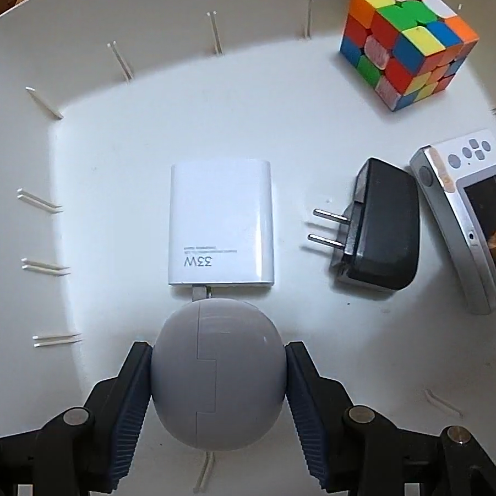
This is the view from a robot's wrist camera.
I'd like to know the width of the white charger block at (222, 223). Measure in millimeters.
44
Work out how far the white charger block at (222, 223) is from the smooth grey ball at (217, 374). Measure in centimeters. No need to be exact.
6
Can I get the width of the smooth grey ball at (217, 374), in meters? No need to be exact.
0.04
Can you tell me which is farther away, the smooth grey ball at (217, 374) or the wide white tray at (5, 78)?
wide white tray
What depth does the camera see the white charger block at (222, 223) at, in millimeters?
140
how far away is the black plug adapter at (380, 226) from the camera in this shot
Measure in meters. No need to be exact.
0.13
